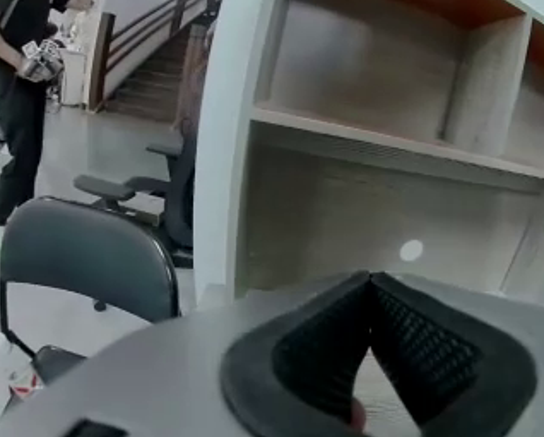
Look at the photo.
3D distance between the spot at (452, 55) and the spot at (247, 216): 16.9 inches
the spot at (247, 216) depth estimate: 16.8 inches
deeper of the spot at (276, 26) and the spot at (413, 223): The spot at (413, 223)
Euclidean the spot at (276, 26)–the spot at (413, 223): 15.6 inches
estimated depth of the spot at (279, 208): 17.2 inches
